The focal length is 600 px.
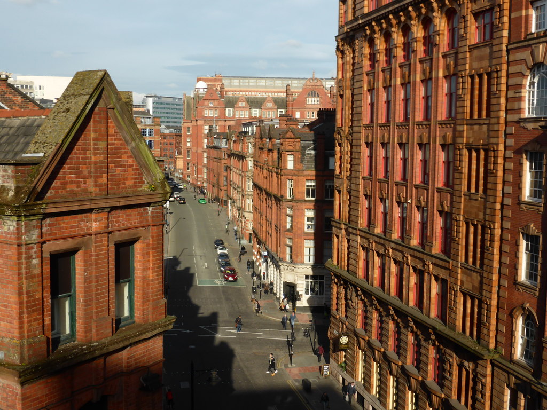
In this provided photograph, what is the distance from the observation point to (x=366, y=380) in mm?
41312

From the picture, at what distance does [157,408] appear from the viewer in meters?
17.8

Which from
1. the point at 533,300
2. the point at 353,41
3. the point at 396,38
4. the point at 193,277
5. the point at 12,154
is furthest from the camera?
the point at 193,277

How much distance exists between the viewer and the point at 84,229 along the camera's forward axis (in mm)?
15430

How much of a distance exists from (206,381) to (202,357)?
4.72 m

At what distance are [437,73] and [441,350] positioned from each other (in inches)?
586

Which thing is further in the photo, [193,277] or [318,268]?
[193,277]

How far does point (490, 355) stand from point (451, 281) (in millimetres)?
4718

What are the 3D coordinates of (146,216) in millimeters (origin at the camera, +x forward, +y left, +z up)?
(17266, 3638, -329)

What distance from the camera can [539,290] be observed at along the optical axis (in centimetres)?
2519

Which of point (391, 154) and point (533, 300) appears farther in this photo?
point (391, 154)

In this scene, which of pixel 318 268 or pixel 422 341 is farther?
pixel 318 268

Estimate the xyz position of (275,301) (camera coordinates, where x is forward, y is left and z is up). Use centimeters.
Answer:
(6969, -28, -1116)

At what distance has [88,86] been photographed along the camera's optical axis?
15672mm

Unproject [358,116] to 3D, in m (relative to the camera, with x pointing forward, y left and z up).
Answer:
(42.56, -5.98, 6.25)

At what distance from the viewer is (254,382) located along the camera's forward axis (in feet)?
147

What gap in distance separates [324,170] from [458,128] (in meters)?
35.2

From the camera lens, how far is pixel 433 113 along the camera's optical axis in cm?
3291

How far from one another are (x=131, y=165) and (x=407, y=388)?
25488 millimetres

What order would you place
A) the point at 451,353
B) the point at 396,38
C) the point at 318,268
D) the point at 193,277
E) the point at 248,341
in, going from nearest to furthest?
the point at 451,353 < the point at 396,38 < the point at 248,341 < the point at 318,268 < the point at 193,277

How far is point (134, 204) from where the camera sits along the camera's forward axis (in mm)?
16734

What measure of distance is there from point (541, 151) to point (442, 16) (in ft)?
34.9

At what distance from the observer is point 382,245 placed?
39281mm
